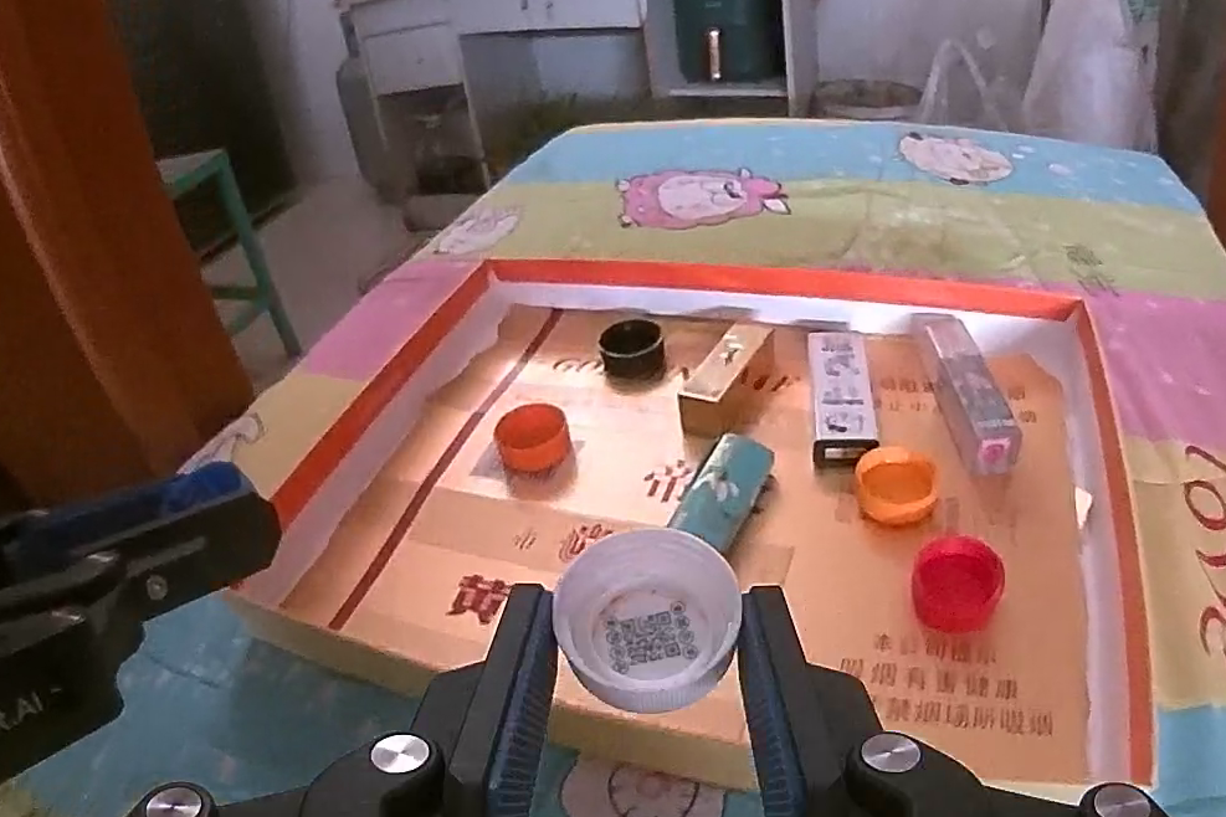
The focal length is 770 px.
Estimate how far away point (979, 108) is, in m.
1.160
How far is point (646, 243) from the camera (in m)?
0.461
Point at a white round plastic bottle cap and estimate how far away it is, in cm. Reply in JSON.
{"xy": [650, 609], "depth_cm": 12.4}
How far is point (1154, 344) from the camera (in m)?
0.323
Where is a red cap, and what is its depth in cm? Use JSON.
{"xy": [960, 575], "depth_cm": 22.9}
